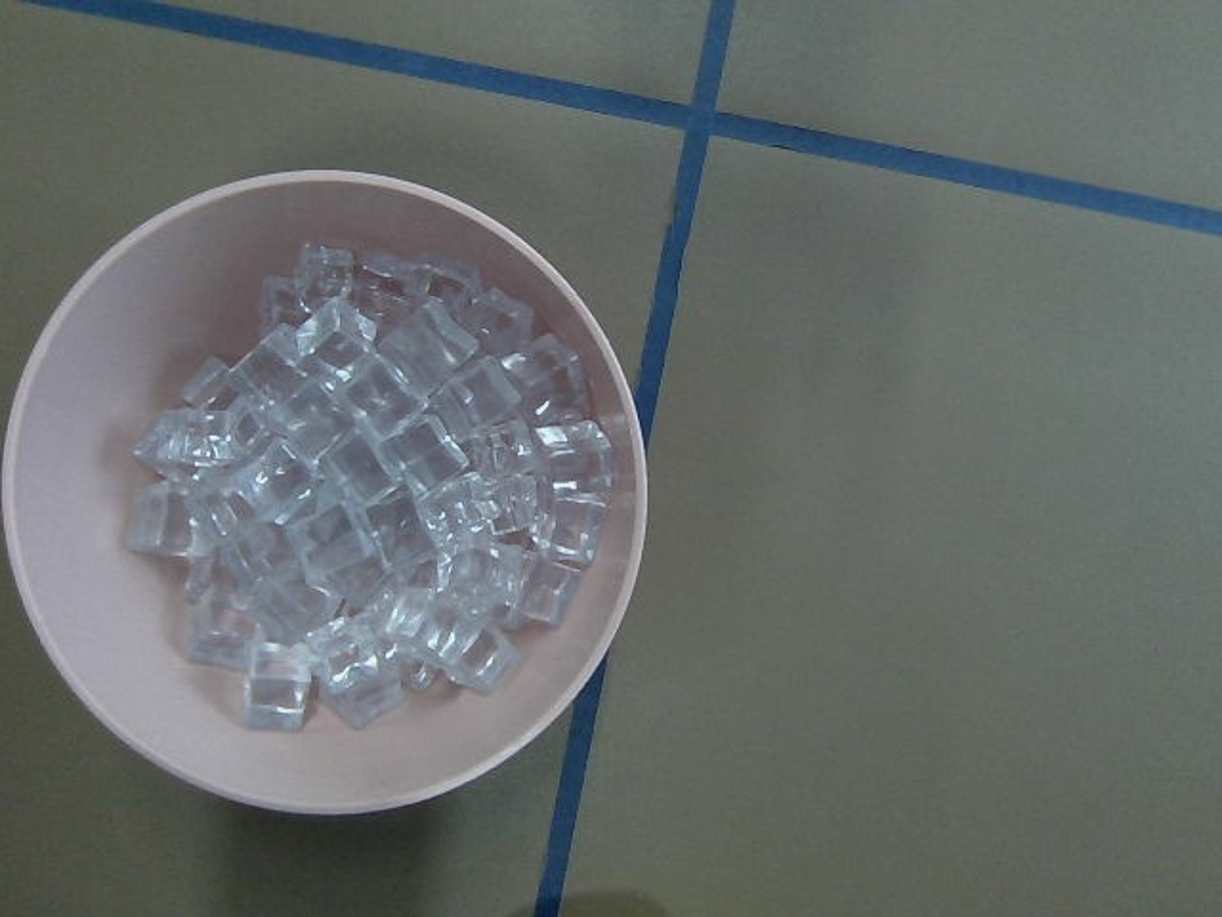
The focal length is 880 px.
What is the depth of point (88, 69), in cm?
36.6
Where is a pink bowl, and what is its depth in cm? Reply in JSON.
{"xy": [167, 297], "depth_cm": 30.1}
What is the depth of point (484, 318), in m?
0.32
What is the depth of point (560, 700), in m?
0.28
